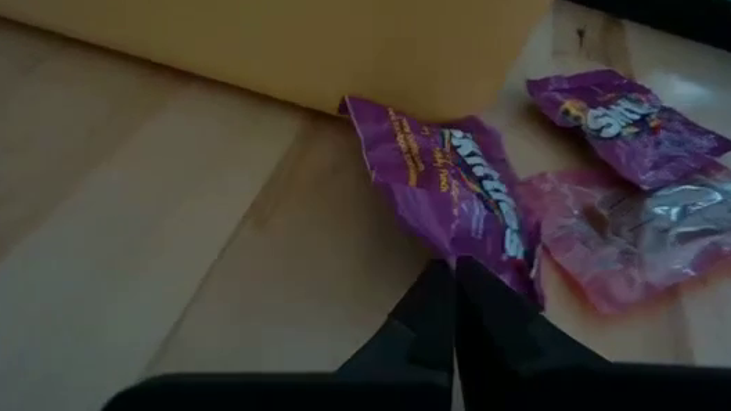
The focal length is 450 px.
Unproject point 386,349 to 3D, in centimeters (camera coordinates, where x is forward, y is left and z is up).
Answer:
(6.4, -0.3, -2.1)

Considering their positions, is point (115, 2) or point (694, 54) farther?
point (694, 54)

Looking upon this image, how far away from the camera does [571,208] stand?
0.493ft

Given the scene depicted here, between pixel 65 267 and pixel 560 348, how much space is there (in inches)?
4.52

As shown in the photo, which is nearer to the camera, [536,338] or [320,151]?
[536,338]

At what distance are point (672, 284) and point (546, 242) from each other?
4.1 centimetres

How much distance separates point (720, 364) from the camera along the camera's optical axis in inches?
4.78

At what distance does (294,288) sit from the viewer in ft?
0.394

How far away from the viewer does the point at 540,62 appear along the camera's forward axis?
0.708 feet

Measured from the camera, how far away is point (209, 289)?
4.61 inches

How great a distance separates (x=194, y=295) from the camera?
0.115 meters

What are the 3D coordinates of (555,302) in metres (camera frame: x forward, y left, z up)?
(0.128, -0.056, -0.028)

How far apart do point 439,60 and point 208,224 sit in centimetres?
8.2

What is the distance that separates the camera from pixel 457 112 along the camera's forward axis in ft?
0.499

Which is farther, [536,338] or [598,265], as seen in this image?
[598,265]

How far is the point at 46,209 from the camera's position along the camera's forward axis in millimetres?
126
